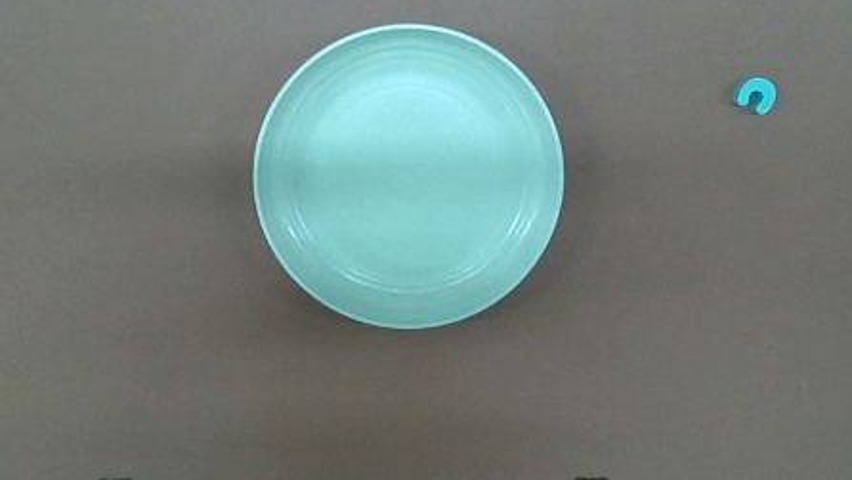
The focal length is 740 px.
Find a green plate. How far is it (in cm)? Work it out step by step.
Position in the image: (407, 159)
Edge pixels: (255, 176), (562, 176)
Apparent span = 562 − 255 = 307 px
Real span ≈ 19.5 cm
Distance = focal length × real span / apparent span = 740 × 19.5 / 307 = 47.0 cm
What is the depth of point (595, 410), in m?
0.539
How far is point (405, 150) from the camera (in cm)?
48.7
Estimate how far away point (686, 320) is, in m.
0.522
